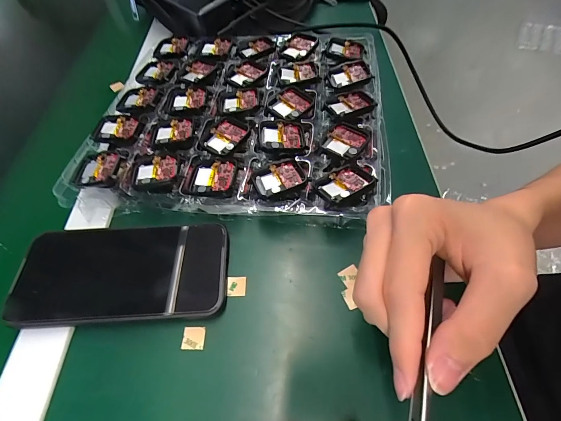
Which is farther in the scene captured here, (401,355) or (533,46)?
(533,46)

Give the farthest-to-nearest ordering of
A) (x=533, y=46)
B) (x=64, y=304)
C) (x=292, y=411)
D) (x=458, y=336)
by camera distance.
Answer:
(x=533, y=46) > (x=64, y=304) > (x=292, y=411) > (x=458, y=336)

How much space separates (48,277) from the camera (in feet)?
0.81

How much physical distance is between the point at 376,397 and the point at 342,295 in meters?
0.07

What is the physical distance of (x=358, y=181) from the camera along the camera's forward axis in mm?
258

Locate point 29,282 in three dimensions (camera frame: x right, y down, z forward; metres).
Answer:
(-0.195, 0.056, 0.247)

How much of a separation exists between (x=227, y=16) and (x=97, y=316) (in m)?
0.41

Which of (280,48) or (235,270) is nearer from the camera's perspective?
(235,270)

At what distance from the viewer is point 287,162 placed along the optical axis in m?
0.28

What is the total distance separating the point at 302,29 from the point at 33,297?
1.414 feet

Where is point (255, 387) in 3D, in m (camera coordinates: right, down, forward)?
(-0.017, 0.117, 0.209)

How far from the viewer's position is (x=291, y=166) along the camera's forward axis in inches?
10.73

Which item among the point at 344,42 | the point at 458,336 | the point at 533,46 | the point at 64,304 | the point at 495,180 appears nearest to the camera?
the point at 458,336

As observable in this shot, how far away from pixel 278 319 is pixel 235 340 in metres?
0.03

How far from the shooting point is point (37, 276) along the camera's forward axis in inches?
9.80

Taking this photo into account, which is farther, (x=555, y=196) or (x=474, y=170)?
(x=474, y=170)

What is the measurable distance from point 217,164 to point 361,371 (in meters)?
0.20

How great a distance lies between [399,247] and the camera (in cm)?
16.8

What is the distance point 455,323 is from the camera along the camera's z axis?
15.1cm

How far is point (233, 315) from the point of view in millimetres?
236

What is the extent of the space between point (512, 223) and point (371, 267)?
0.09 m

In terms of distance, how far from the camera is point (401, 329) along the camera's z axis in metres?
0.16

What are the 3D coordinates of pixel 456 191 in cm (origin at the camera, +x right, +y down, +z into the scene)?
(62.3, -6.7, 112.2)
